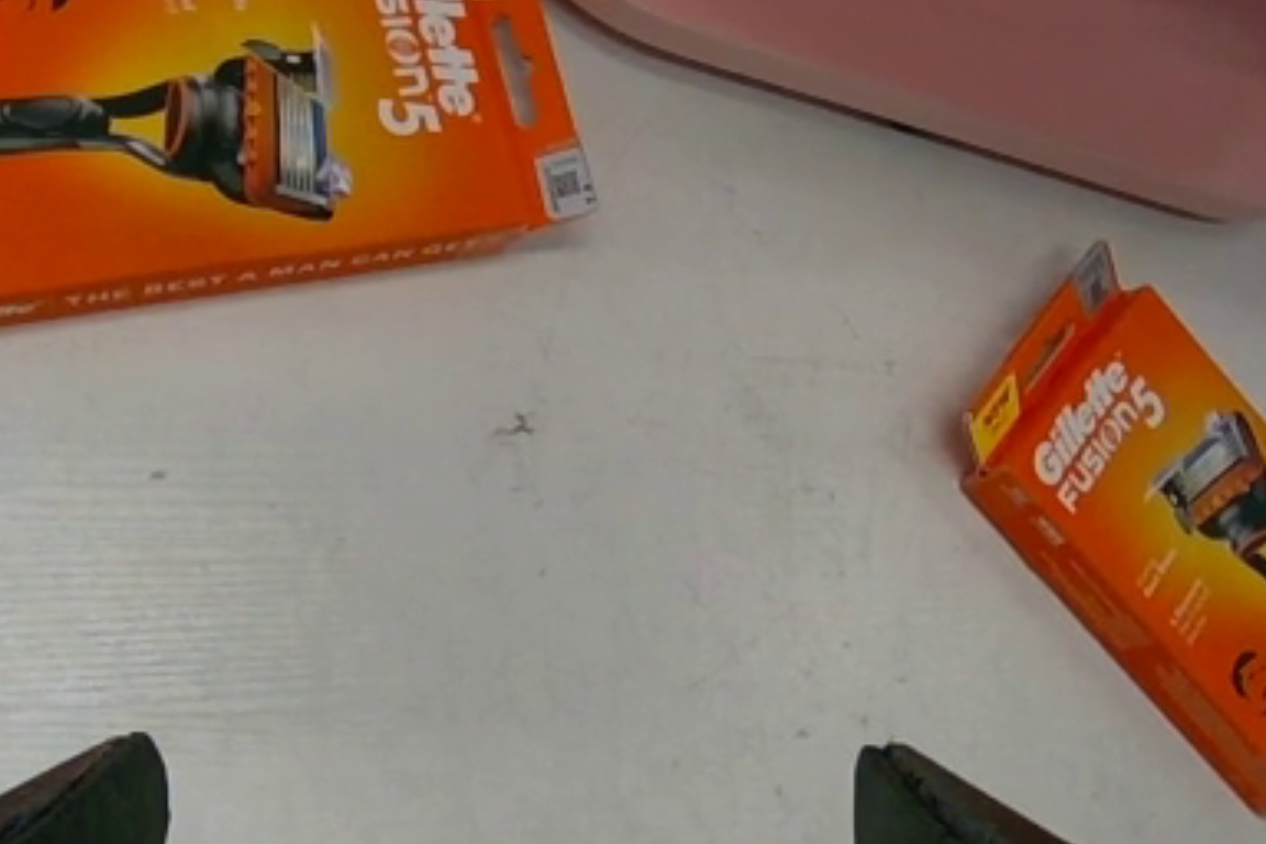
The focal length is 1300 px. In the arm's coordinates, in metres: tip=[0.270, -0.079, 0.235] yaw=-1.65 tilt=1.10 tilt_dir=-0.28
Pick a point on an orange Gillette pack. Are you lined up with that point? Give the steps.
Orange Gillette pack: at (1132, 469)
Going straight down, the gripper lands at: (264, 807)
Error right in the picture ≈ 0.284 m
Error up in the picture ≈ 0.118 m
Picture right, in the arm's axes = (cos(yaw), sin(yaw)) = (cos(-1.65), sin(-1.65)) = (-0.079, -0.997)
Picture up, in the arm's axes = (-sin(yaw), cos(yaw)) = (0.997, -0.079)
Move = error right × picture right + error up × picture up = 0.284 × (-0.079, -0.997) + 0.118 × (0.997, -0.079) = (0.095, -0.292) m
Goal = tip + move = (0.270, -0.079) + (0.095, -0.292) = (0.365, -0.371) m
Distance to move = √(0.095² + (-0.292)²) = 0.307 m
Lined up (within 0.02 m)? 0.307 ≥ 0.02, so no
